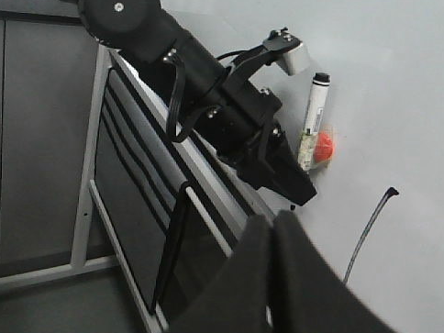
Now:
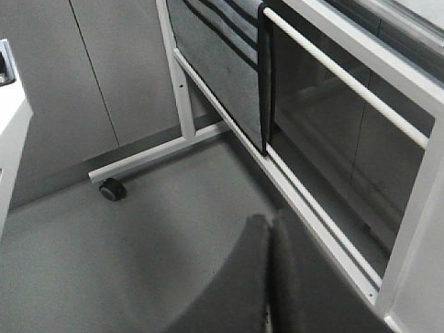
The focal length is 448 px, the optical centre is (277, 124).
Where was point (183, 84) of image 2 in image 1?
[87, 213]
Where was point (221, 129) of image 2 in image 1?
[112, 263]
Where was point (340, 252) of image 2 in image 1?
out of view
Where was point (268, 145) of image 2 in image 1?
[157, 305]
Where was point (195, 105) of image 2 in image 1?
[94, 235]
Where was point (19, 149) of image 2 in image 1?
out of view
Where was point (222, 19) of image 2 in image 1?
[146, 178]
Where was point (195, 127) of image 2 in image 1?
[86, 257]
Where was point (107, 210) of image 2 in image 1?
out of view
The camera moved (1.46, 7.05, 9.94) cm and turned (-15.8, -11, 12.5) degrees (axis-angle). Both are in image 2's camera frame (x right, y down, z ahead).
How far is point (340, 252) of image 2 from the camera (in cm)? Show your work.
Match in image 1: out of view, so can't triangulate
Depth by eye ≈ 68.1 cm
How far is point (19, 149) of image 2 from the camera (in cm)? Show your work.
Match in image 1: out of view, so can't triangulate
Depth by eye ≈ 42.9 cm
